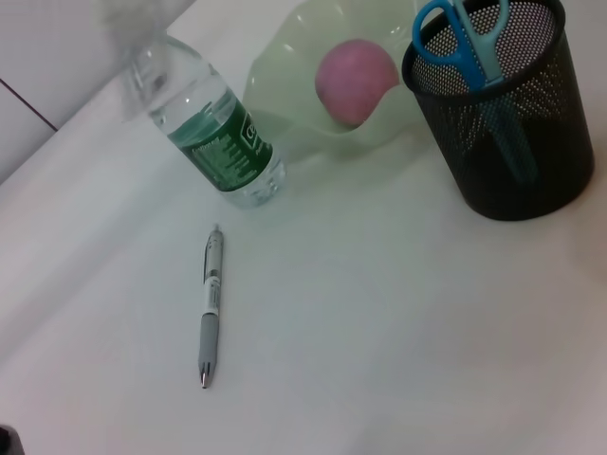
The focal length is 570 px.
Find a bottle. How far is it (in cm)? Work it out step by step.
Location: (194, 108)
Edges: (143, 52), (275, 192)
Apparent size = √((275 - 143)² + (192 - 52)²) = 192 px
Actual size ≈ 14.6 cm
Distance = focal length · actual size / apparent size = 570 · 14.6 / 192 = 43.3 cm
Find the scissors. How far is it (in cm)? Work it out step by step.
Location: (462, 59)
Edges: (414, 45), (495, 45)
Apparent size = 495 - 414 = 81 px
Actual size ≈ 4.3 cm
Distance = focal length · actual size / apparent size = 570 · 4.3 / 81 = 30.3 cm
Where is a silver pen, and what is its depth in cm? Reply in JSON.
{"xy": [213, 253], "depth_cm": 45.6}
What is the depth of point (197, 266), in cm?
46.9
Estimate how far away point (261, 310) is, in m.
0.402
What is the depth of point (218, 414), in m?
0.365
